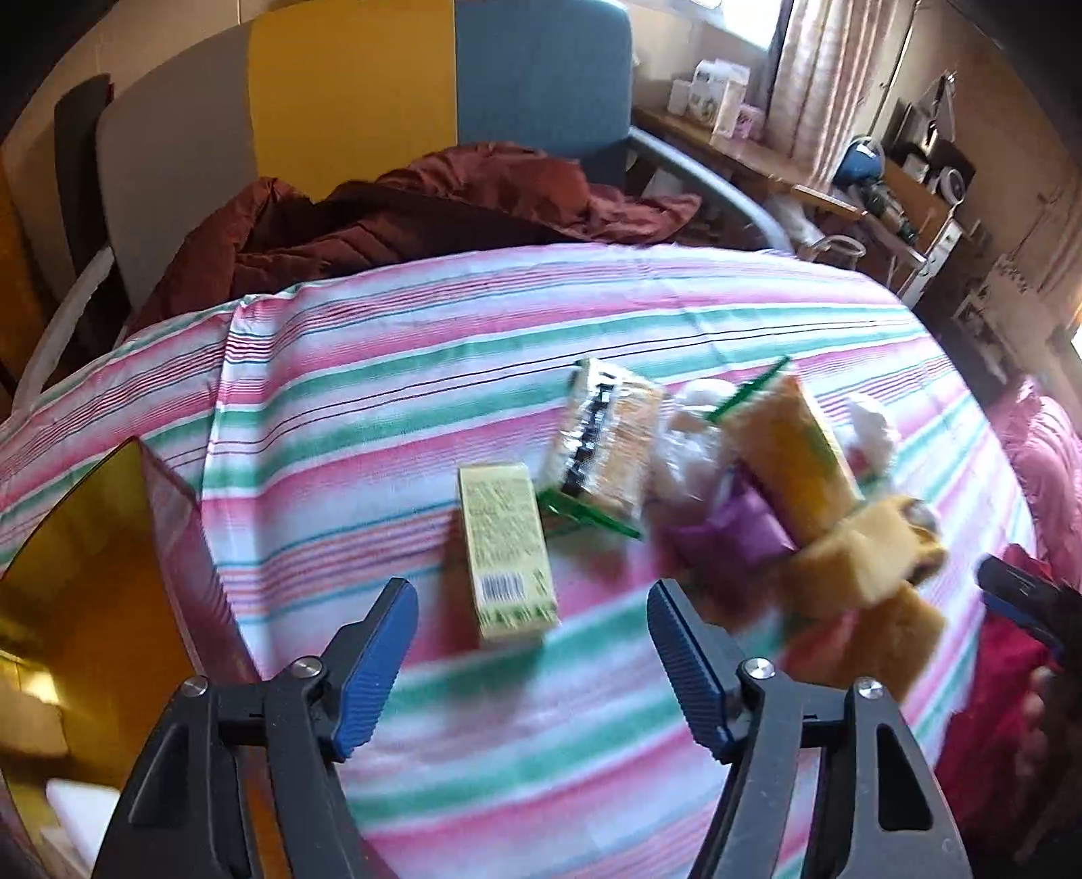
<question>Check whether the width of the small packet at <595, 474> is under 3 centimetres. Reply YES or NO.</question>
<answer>NO</answer>
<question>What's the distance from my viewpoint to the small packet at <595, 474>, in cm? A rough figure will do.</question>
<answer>It's 19 centimetres away.</answer>
